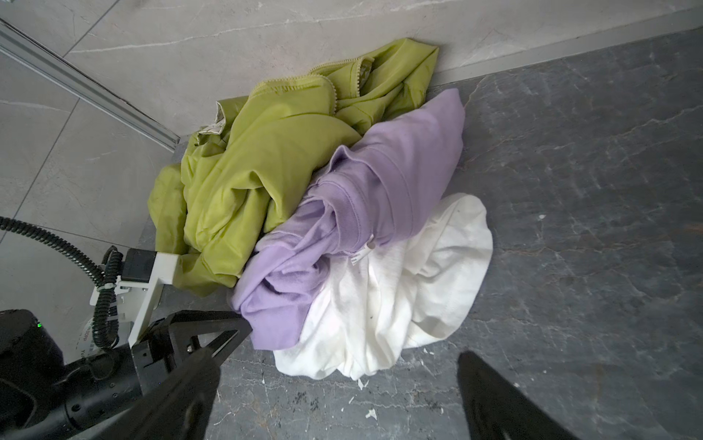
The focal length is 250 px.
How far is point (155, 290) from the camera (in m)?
0.256
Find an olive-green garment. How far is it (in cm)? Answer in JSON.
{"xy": [252, 158], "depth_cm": 20.1}
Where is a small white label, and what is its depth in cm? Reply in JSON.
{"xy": [369, 246], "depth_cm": 19.1}
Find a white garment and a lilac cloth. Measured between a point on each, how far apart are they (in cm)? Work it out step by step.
White garment: pixel (394, 303), depth: about 21.0 cm
Lilac cloth: pixel (377, 190), depth: about 19.6 cm
Difference in the image plane: about 9.0 cm
Depth difference = 21.0 - 19.6 = 1.4 cm
Total distance = sqrt(difference in the image plane^2 + depth difference^2) = sqrt(9.0^2 + 1.4^2) = 9.1 cm
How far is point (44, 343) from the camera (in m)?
0.204
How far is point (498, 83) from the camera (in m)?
0.277
